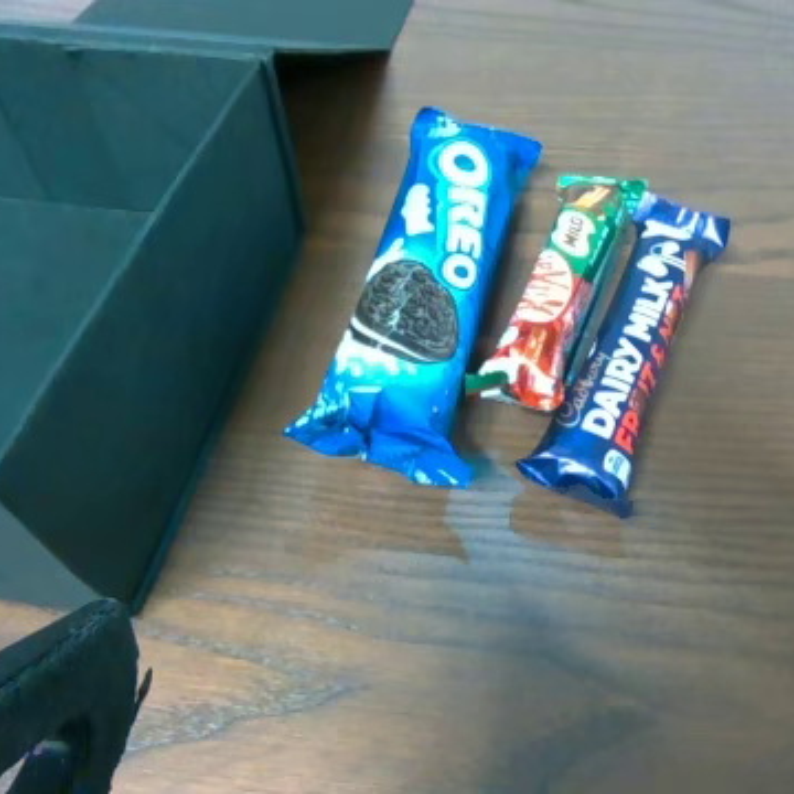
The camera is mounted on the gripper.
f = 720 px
<question>Which way to the Oreo pack at (409,298) from the tool tip, left or right? Reply in plain English.</question>
<answer>Left, as far as I can tell.</answer>
<question>What's the remaining forward stroke to the Dairy Milk bar at (638,340)? Roughly is fine. Reply in plain English.</question>
<answer>About 6 inches.</answer>
<question>How far left or right of the fingertips is the Dairy Milk bar at (638,340)? Roughly is fine. Reply in plain English.</question>
<answer>For the Dairy Milk bar at (638,340): 2 inches right.</answer>
